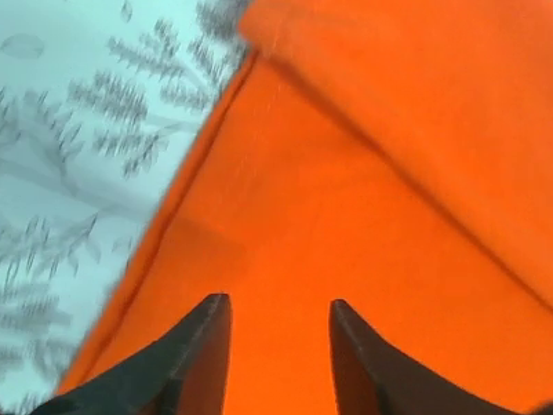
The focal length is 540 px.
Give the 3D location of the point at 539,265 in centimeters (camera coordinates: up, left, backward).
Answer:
(-2.7, -12.1, -24.5)

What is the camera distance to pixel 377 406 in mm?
76

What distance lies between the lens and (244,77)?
19.1 centimetres

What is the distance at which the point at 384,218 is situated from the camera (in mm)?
219

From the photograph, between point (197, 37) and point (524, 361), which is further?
point (524, 361)

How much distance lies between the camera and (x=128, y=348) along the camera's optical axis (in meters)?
0.20

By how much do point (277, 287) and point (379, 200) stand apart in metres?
0.05

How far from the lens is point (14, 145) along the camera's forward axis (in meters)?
0.17

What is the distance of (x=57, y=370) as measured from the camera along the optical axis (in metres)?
0.19

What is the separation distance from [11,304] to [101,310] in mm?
29

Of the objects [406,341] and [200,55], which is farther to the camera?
[406,341]

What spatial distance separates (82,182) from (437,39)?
0.14 metres

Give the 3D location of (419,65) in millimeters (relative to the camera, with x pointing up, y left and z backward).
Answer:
(54, -54, -208)

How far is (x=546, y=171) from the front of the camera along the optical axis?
23.9 cm

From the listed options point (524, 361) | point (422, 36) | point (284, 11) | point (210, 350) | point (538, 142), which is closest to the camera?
point (210, 350)

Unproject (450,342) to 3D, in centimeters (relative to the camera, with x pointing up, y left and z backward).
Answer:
(-6.2, -8.0, -24.4)

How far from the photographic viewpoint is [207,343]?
0.11 meters

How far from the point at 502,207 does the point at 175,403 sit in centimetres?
19.3

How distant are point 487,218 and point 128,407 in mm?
195

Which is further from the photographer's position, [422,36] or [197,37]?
[422,36]

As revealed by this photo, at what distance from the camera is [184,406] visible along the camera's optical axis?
0.09 m

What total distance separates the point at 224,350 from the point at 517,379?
188 mm

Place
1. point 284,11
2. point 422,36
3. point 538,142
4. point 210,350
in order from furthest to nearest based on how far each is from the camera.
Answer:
1. point 538,142
2. point 422,36
3. point 284,11
4. point 210,350
